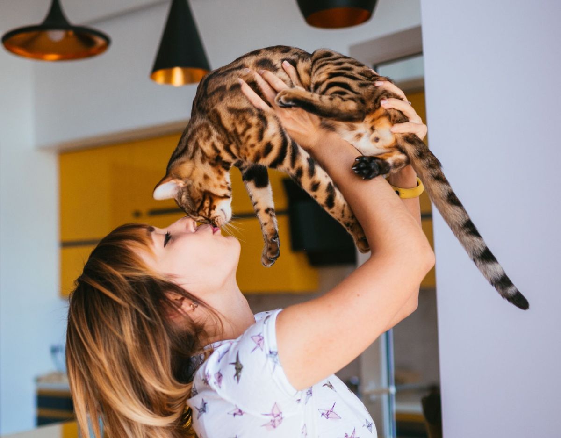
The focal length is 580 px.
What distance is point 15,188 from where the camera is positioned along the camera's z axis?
3.95 metres

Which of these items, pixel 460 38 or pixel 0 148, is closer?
pixel 460 38

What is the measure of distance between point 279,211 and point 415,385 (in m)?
1.10

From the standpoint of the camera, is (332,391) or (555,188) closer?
(332,391)

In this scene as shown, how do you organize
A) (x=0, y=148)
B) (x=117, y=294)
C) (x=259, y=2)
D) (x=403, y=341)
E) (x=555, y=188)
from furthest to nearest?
1. (x=0, y=148)
2. (x=259, y=2)
3. (x=403, y=341)
4. (x=555, y=188)
5. (x=117, y=294)

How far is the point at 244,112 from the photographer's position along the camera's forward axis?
3.74ft

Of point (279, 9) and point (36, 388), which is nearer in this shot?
point (279, 9)

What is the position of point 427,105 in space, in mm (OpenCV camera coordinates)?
(361, -279, 1424)

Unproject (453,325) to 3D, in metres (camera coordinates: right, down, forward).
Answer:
(0.41, 0.25, 1.38)

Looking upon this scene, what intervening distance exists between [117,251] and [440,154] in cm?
81

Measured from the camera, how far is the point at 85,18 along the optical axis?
12.0 feet

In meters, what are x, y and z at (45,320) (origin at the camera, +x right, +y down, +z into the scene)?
(-1.67, 0.72, 4.11)

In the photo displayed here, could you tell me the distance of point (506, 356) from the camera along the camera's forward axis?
4.27ft

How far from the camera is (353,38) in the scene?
275 centimetres

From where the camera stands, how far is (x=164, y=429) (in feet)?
3.09

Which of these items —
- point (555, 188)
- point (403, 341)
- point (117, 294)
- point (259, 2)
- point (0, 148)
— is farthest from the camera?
point (0, 148)

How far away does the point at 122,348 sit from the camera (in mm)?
909

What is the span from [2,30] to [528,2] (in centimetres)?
355

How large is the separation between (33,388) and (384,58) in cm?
329

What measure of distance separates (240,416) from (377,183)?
0.39 meters

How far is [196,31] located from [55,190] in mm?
2429

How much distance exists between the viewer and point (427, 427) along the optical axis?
5.39ft

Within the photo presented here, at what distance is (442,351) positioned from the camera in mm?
1401
